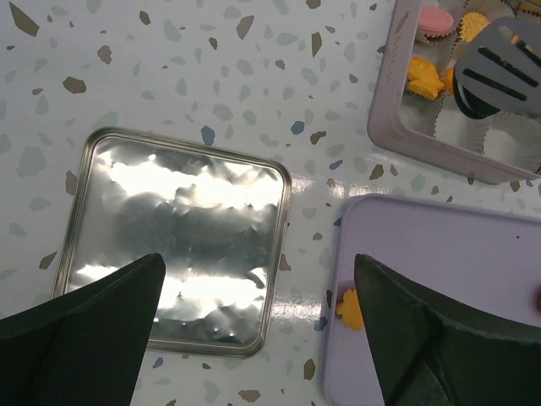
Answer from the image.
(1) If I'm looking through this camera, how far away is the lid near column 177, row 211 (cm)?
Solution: 30.2 cm.
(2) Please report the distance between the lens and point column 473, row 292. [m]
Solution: 0.360 m.
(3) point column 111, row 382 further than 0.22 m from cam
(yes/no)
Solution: No.
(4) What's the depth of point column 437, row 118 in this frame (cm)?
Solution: 35.5 cm.
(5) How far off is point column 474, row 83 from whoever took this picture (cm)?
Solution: 23.0 cm.
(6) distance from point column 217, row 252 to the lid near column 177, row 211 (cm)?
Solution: 5.2 cm.
